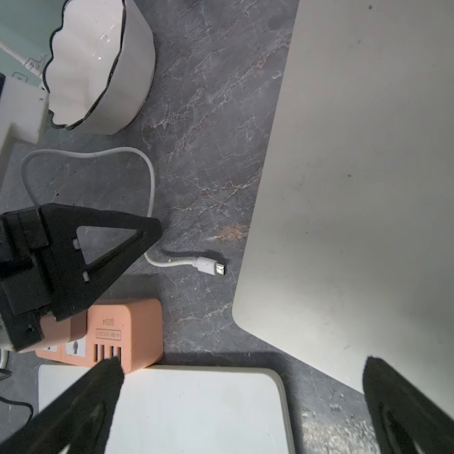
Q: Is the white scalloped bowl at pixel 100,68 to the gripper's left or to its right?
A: Left, that's it.
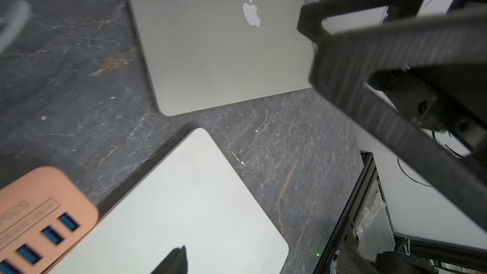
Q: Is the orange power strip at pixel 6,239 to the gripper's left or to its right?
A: Left, that's it.
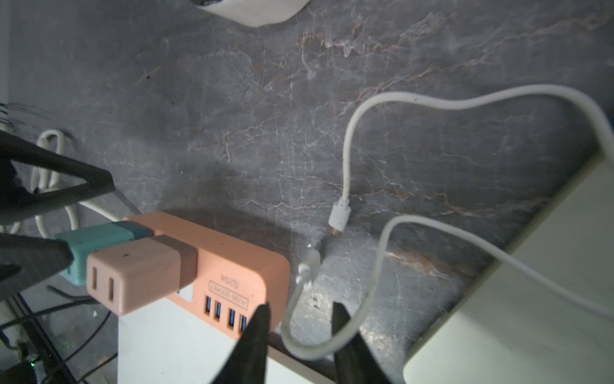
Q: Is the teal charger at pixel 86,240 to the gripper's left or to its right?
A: Left, that's it.
